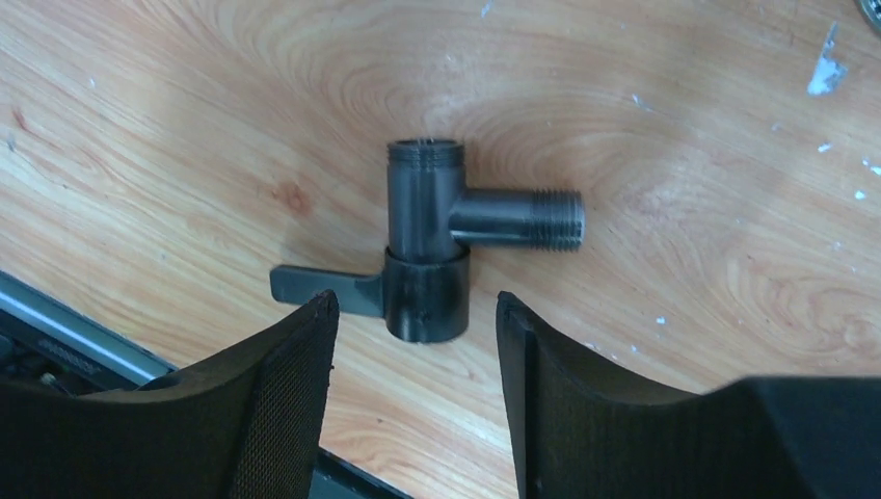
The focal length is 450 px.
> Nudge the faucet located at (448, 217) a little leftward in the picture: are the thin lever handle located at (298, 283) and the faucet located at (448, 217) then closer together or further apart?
closer together
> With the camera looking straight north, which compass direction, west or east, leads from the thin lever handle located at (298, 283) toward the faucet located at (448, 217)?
east
